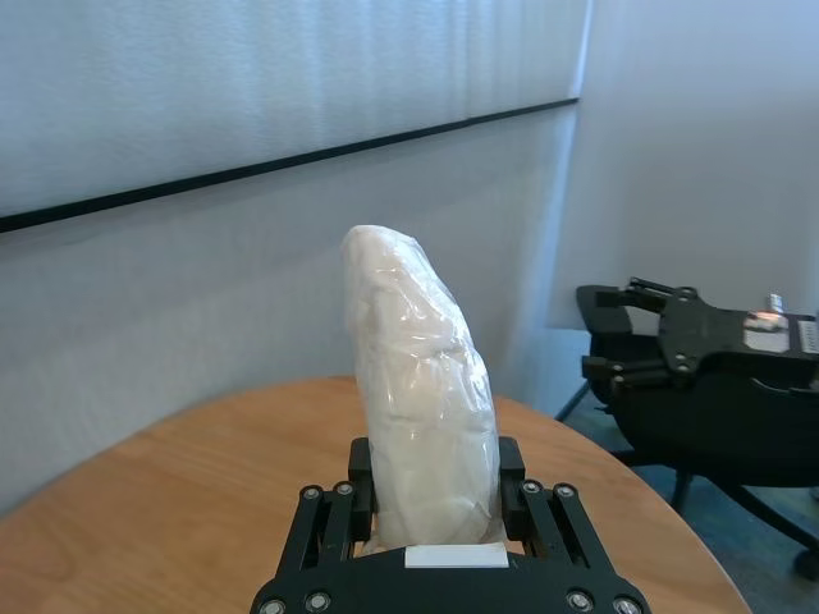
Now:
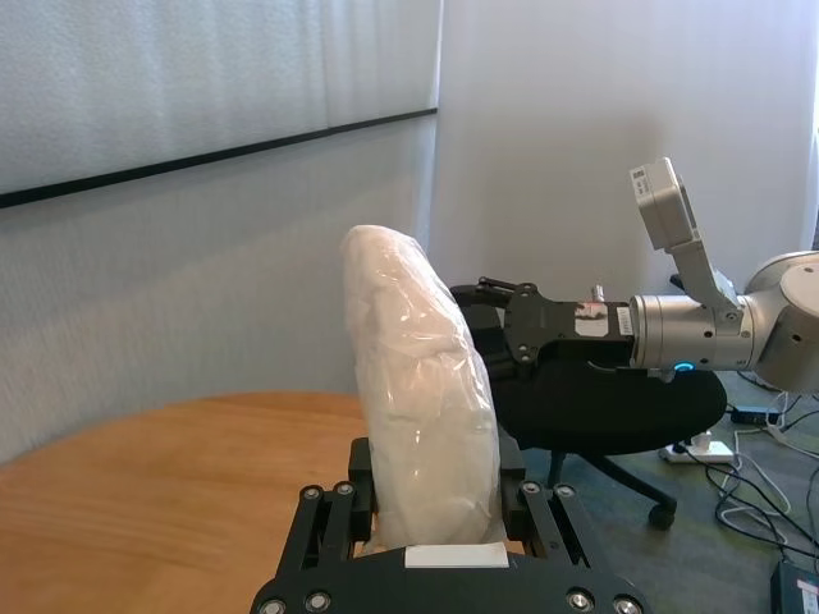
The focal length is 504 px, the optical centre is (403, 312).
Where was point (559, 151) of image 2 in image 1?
[716, 144]
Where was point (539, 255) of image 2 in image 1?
[681, 257]
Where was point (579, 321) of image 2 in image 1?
[750, 333]
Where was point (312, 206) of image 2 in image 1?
[445, 197]
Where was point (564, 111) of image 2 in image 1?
[727, 99]
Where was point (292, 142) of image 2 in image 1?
[431, 133]
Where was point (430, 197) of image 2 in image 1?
[563, 192]
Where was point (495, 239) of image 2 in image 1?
[632, 238]
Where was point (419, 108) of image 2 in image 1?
[559, 97]
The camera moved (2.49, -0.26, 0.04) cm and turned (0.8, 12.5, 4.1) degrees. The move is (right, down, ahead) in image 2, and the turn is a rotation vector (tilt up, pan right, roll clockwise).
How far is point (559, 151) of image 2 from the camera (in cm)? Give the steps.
In image 1: (716, 144)
Lens distortion: small
Without the rotation = (716, 144) rotated by (-0.8, -12.5, -4.1) degrees = (568, 152)
Parallax in x = 568 - 559 = 9 px, too small to triangulate
Estimated depth ~ 112.7 cm
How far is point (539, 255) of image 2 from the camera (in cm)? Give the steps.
In image 1: (681, 257)
Lens distortion: small
Without the rotation = (681, 257) rotated by (-0.8, -12.5, -4.1) degrees = (547, 254)
Parallax in x = 547 - 539 = 8 px, too small to triangulate
Estimated depth ~ 123.2 cm
